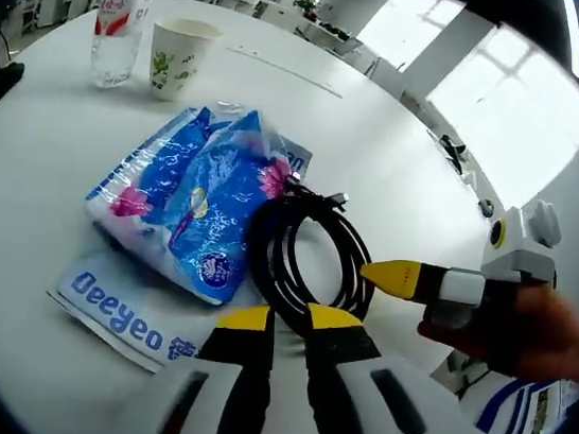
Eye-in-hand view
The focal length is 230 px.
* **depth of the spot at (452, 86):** 187 centimetres
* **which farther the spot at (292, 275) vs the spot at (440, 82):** The spot at (440, 82)
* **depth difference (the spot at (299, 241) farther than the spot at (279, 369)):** 6 centimetres
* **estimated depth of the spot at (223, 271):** 13 centimetres
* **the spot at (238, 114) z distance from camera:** 16 centimetres
